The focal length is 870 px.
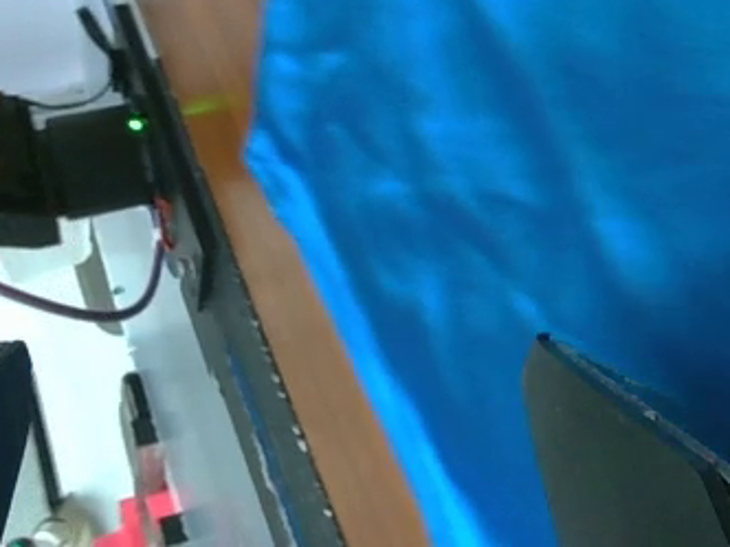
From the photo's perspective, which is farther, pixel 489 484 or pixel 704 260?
pixel 489 484

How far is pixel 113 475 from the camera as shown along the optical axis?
2.438 metres

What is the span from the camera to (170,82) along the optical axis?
0.482 metres

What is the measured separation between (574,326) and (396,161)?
0.074m

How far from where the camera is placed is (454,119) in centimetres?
19.4

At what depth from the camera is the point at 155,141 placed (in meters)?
0.490

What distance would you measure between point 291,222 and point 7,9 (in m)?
0.551

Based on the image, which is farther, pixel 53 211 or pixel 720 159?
pixel 53 211

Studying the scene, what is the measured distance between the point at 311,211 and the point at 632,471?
0.194 meters

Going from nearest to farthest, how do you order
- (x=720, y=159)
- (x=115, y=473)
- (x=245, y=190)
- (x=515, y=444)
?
(x=720, y=159) → (x=515, y=444) → (x=245, y=190) → (x=115, y=473)

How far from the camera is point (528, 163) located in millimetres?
172

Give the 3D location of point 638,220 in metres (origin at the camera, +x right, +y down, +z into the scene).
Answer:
(0.045, -0.009, 0.147)

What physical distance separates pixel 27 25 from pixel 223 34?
0.480 m

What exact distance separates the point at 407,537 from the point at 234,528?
0.314 metres

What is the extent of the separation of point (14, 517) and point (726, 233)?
2.559 meters

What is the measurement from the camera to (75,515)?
239.8cm

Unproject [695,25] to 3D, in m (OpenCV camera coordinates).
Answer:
(0.046, -0.035, 0.125)

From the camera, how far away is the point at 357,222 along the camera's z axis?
0.258m

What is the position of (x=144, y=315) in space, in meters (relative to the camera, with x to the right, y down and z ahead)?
(-0.204, 0.038, 0.781)

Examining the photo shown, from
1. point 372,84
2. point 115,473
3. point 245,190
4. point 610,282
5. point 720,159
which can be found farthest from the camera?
point 115,473

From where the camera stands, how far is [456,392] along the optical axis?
0.738 ft

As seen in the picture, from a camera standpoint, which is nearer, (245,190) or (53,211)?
(245,190)

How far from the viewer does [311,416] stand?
14.53 inches
